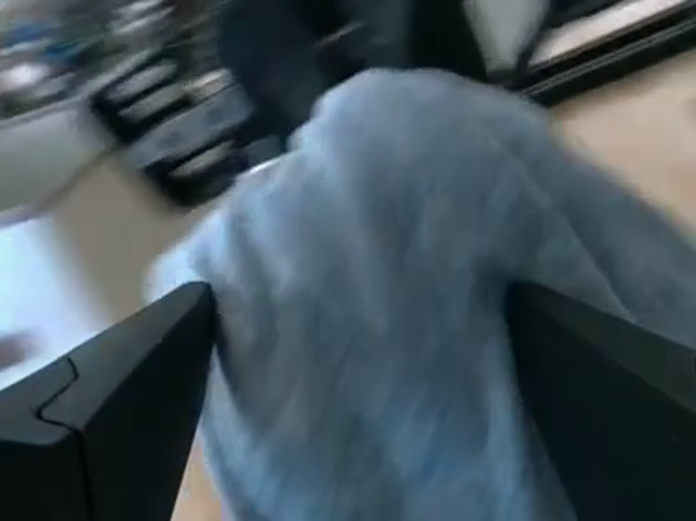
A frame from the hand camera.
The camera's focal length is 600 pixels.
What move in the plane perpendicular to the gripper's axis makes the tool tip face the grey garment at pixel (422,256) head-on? Right 0.009m, up 0.012m
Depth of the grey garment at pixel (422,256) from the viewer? About 0.104m
